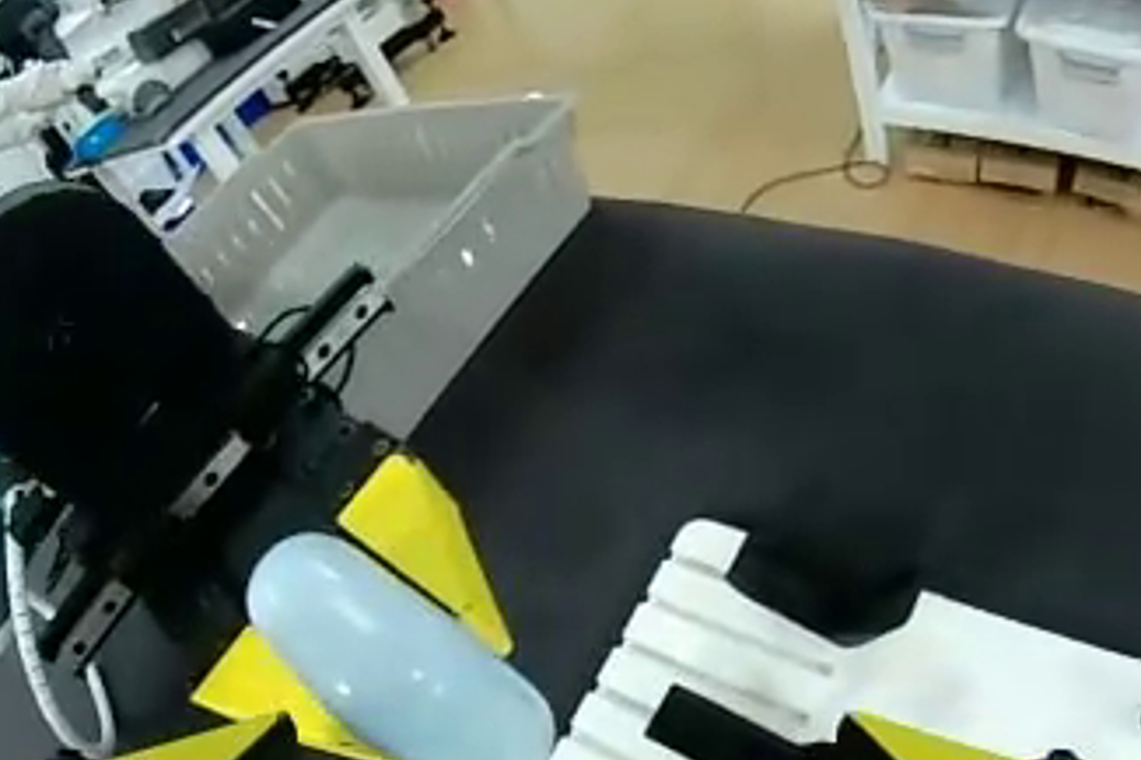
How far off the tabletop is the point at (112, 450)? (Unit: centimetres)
about 17.8 cm

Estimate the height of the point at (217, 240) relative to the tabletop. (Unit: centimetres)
about 5.0 cm

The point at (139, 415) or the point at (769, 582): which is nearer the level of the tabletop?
the point at (769, 582)

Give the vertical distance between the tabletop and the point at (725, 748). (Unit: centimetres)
about 2.9 cm

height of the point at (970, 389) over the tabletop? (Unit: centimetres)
about 0.0 cm

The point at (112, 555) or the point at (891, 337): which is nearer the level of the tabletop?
the point at (891, 337)

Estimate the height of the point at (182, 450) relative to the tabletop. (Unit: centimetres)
about 16.8 cm

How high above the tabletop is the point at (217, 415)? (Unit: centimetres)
about 16.7 cm

